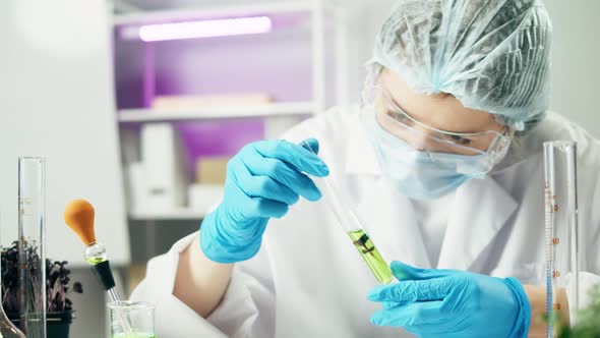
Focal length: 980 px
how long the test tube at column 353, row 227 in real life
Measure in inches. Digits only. 6.3
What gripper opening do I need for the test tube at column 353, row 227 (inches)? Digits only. 0.7
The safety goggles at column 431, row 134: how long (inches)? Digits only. 6.7
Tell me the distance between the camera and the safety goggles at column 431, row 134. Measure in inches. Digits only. 43.7
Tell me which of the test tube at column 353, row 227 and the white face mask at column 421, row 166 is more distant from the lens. white face mask
